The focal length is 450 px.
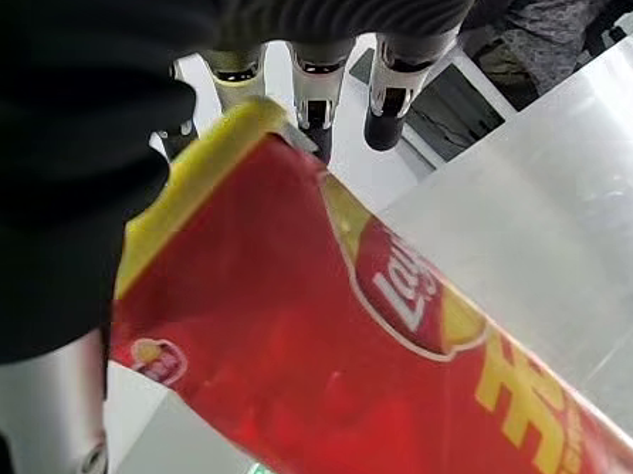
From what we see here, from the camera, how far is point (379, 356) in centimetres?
13.1

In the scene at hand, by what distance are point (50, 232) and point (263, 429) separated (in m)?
0.094

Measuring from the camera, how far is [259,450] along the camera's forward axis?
0.132 meters

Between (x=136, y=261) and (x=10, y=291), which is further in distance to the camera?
(x=136, y=261)

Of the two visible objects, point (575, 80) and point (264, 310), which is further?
point (575, 80)

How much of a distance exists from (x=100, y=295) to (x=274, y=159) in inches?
3.53

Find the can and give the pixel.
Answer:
(416, 393)

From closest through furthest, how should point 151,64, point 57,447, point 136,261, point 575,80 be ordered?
point 151,64, point 57,447, point 136,261, point 575,80

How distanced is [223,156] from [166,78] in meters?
0.072

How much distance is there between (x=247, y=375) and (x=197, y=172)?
63mm

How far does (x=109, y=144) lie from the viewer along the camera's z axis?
0.060m

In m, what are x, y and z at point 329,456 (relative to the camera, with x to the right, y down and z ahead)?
(0.004, 0.069, 0.135)

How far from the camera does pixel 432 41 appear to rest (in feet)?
0.536

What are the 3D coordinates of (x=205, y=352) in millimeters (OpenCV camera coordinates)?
(-34, 35, 128)

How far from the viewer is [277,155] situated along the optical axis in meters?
0.154

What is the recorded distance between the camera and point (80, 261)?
66 mm

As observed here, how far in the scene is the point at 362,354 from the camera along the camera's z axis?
0.129 m

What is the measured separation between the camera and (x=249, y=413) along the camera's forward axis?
0.127 metres
